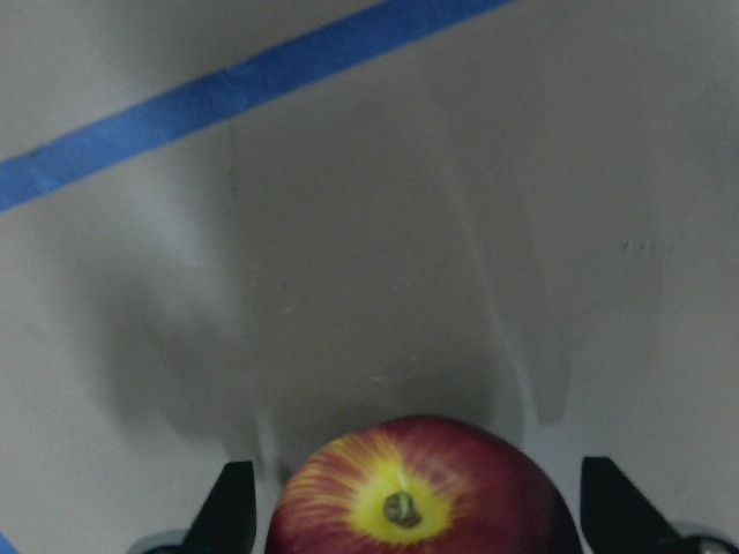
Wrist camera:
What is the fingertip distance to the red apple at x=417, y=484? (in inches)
I estimate 2.0in.
